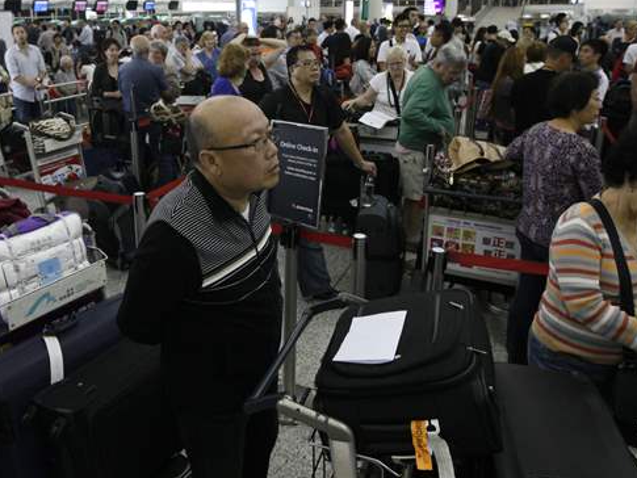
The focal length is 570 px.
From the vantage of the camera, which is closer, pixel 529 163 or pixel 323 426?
pixel 323 426

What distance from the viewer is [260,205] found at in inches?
78.8

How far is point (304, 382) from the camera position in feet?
11.6

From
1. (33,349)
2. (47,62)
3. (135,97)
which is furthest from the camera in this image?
(47,62)

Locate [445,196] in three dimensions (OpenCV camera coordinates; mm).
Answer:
(851, -303, 4054)

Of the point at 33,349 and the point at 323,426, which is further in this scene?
the point at 33,349

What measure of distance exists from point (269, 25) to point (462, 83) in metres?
3.39

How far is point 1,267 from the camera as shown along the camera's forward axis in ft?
7.98

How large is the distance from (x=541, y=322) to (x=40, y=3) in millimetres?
24008

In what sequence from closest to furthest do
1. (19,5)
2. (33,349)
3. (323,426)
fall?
(323,426)
(33,349)
(19,5)

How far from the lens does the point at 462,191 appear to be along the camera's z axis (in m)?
3.93

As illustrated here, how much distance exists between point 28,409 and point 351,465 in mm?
1393

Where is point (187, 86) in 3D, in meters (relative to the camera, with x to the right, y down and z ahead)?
(-2.05, -2.39, 8.50)

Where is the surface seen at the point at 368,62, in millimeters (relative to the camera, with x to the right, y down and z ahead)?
(669, -2494, 8028)

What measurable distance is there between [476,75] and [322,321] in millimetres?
7871

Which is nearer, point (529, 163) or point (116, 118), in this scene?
point (529, 163)

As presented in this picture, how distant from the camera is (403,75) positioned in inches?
230

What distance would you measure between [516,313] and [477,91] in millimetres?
8470

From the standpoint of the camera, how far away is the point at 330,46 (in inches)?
390

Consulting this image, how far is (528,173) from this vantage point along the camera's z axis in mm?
3350

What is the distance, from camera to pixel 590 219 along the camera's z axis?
2193mm

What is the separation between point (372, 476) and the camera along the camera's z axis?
1903 mm

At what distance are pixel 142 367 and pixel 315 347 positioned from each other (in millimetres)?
1670
